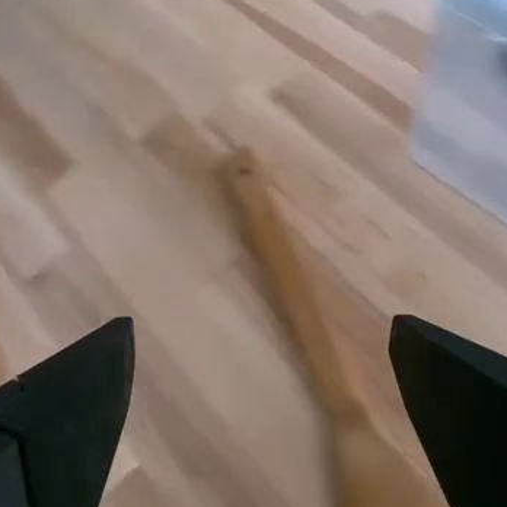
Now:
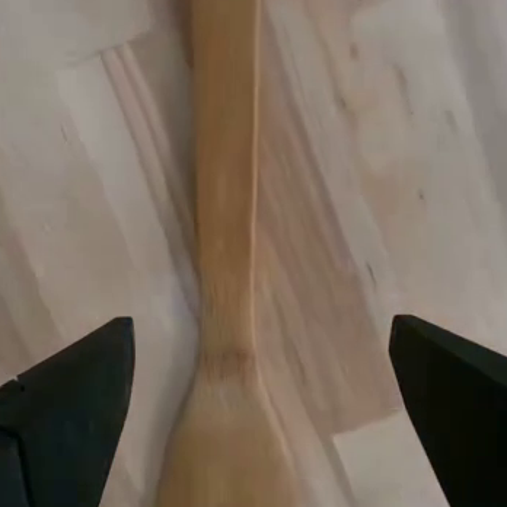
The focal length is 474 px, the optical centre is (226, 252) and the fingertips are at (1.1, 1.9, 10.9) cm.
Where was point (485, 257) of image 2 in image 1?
[480, 291]
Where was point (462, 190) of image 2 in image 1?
[441, 261]
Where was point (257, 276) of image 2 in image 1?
[344, 356]
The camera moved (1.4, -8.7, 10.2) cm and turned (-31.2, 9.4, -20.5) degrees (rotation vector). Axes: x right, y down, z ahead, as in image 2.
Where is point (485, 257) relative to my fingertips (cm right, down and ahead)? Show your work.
Match in image 1: (480, 291)
Lens distortion: small
Corrected for the turn = (480, 291) rotated by (31.2, -9.4, 20.5) degrees = (416, 106)
Parallax in y = 106 - 257 = -151 px
Pixels from centre = 106 - 252 = -146 px
Depth = (focal length * move down - pixels from centre * move ahead) / parallax = (474 * (-8.7) - (-146) * 10.2) / (-151) = (-4123.8 - (-1489.2)) / (-151) = -2634.6 / (-151) = 17.4 cm
Right of the camera = (x - centre x) * depth / focal length = (485 - 226) * 17.4 / 474 = 9.5 cm
Down from the camera = (y - centre y) * depth / focal length = (257 - 252) * 17.4 / 474 = 0.2 cm
Offset = (right, down, depth) - fingertips = (9.5, 0.2, 17.4) - (1.1, 1.9, 10.9) = (8.4, -1.7, 6.5) cm
Between the fingers? no
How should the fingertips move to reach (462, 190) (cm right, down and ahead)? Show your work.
Match in image 1: (441, 261)
Lens distortion: small
Corrected for the turn = (441, 261) rotated by (31.2, -9.4, 20.5) degrees = (400, 62)
Parallax in y = 62 - 190 = -128 px
Pixels from centre = 62 - 252 = -190 px
Depth = (focal length * move down - pixels from centre * move ahead) / parallax = (474 * (-8.7) - (-190) * 10.2) / (-128) = (-4123.8 - (-1938)) / (-128) = -2185.8 / (-128) = 17.1 cm
Right of the camera ≈ 8.7 cm
Down from the camera ≈ -2.3 cm
Offset = (right, down, depth) - fingertips = (8.7, -2.3, 17.1) - (1.1, 1.9, 10.9) = (7.6, -4.2, 6.2) cm
Between the fingers? no
